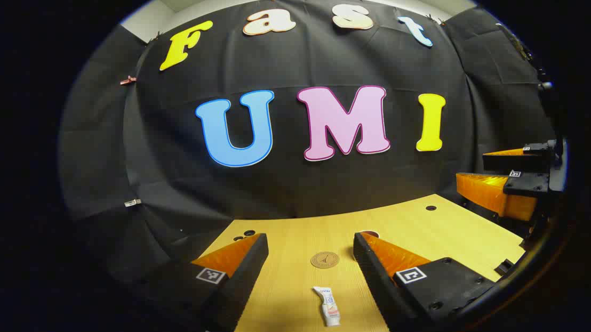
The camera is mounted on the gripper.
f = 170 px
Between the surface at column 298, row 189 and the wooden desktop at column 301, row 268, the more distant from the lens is the surface at column 298, row 189.
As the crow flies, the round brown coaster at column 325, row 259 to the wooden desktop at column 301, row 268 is 8.3 cm.
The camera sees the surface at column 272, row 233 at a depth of 66.2 cm.
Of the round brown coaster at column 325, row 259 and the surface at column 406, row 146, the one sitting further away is the surface at column 406, row 146.
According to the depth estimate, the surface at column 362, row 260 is 10.6 cm from the camera.
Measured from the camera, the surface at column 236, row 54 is 56.1 cm away.
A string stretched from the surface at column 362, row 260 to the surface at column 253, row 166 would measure 60.9 cm.
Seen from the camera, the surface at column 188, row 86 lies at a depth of 58.7 cm.
